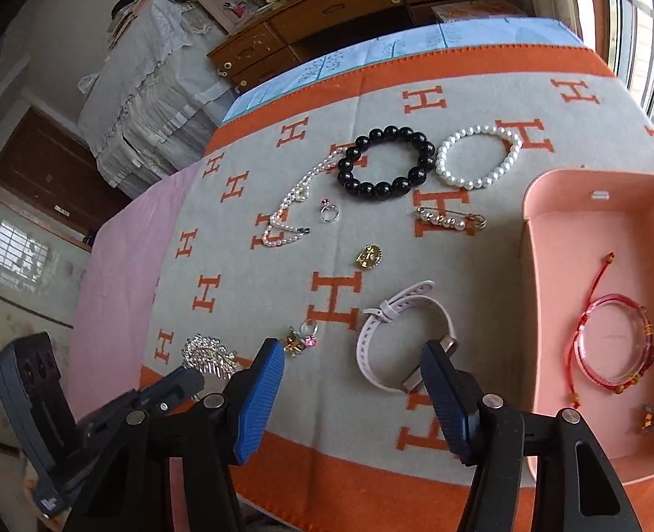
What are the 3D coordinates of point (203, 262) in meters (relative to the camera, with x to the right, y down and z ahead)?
(-0.157, -0.005, 0.334)

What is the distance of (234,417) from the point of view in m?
0.070

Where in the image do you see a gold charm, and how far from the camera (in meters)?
[368, 256], 0.215 meters

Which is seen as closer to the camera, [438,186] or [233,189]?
[438,186]

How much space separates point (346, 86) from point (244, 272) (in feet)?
0.918

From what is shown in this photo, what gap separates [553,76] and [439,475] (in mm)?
395

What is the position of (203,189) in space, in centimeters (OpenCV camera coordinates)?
(-19.8, -12.2, 41.0)

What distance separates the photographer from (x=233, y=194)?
1.158 ft

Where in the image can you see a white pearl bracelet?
(478, 157)

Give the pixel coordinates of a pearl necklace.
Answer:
[287, 204]

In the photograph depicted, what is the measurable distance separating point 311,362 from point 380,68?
371 mm

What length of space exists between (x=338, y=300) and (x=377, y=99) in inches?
9.36

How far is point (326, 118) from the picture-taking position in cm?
31.9

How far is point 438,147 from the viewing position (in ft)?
0.733

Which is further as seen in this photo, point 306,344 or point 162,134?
point 162,134

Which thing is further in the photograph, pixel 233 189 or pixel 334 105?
pixel 233 189

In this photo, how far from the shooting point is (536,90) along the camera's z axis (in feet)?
0.619

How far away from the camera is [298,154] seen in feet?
1.035

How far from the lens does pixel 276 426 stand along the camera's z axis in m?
0.205

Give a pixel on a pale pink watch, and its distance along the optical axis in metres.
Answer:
[398,332], 0.186 metres

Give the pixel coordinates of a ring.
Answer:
[329, 212]

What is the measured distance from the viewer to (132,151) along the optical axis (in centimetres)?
139.0

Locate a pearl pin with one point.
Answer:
(451,222)
